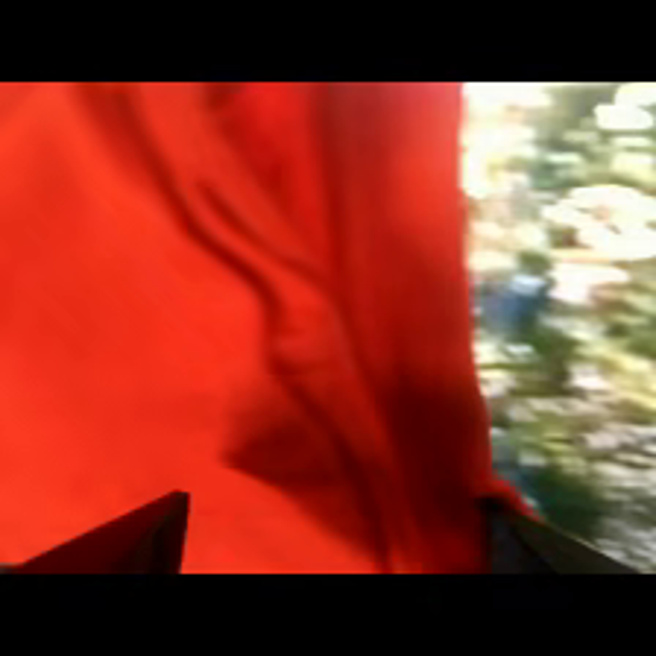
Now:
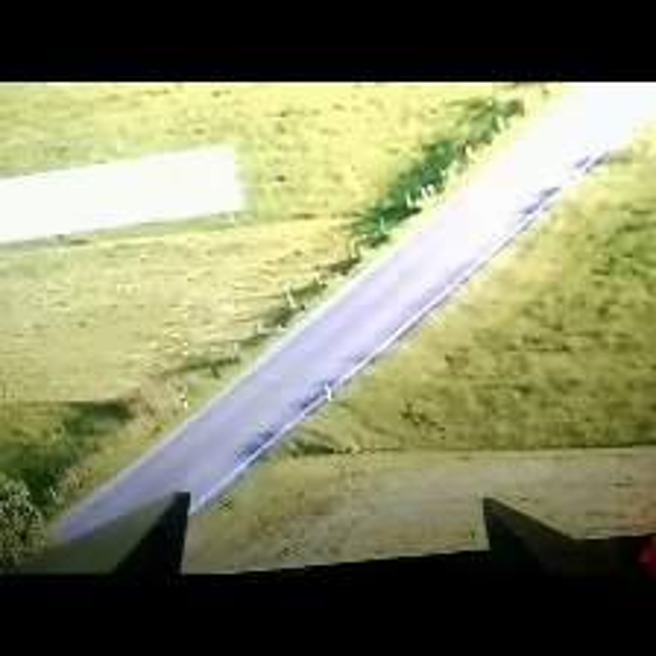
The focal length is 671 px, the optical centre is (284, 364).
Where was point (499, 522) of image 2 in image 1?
on the gripper
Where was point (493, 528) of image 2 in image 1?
on the gripper
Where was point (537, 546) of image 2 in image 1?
on the gripper
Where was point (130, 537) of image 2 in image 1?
on the gripper
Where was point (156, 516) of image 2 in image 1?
on the gripper
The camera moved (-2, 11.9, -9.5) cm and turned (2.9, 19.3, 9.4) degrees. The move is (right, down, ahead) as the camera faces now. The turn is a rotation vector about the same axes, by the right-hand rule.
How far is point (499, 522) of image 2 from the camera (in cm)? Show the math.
Match in image 1: it moves with the camera, so can't triangulate
Depth ~ 14.9 cm
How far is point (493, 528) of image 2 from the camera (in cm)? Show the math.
Match in image 1: it moves with the camera, so can't triangulate
Depth ~ 15.4 cm
